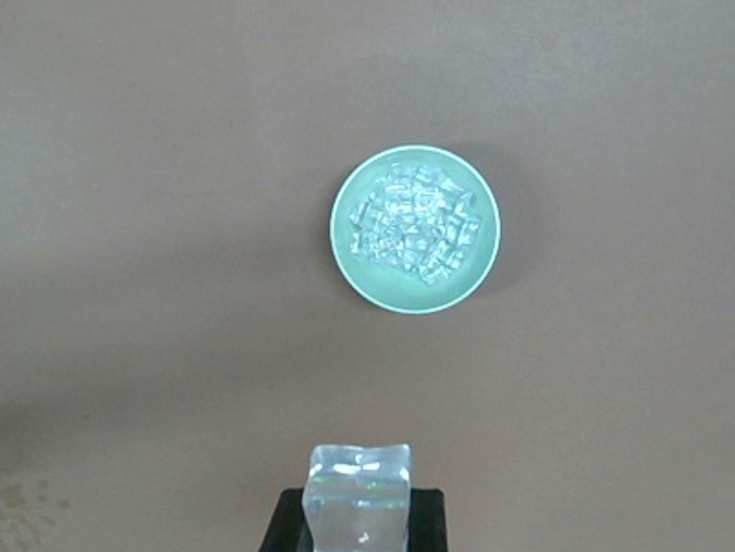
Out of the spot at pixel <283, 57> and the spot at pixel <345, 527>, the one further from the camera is the spot at pixel <283, 57>.
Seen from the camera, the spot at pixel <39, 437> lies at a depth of 0.68 m.
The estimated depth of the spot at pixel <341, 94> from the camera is 0.59 m.
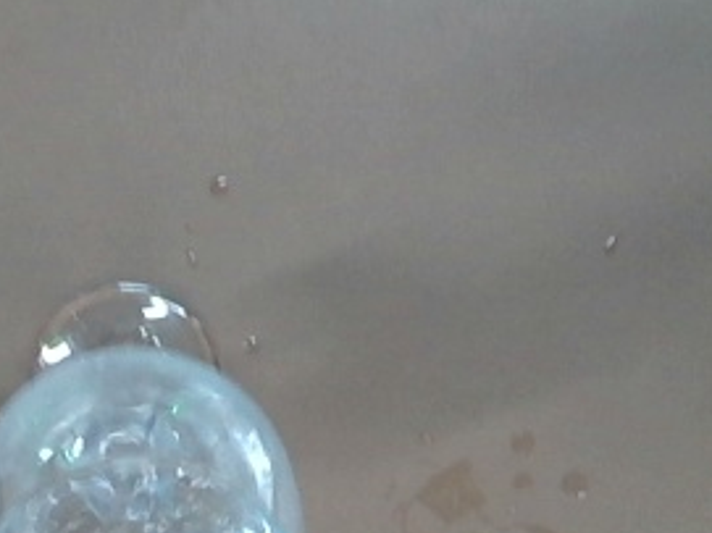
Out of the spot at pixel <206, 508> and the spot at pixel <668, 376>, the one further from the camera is the spot at pixel <668, 376>.
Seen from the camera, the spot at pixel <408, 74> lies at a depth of 0.38 m.
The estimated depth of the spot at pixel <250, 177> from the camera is 0.37 m.
